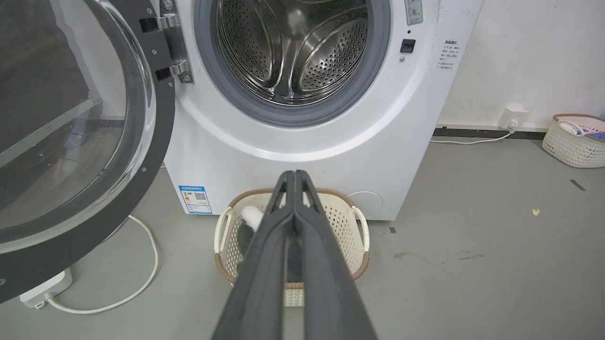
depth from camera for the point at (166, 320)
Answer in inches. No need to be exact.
19
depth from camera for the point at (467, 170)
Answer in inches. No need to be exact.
35
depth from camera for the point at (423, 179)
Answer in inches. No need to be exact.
33
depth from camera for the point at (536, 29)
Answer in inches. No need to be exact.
31
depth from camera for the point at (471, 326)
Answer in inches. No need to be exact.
18
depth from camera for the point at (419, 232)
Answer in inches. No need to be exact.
26
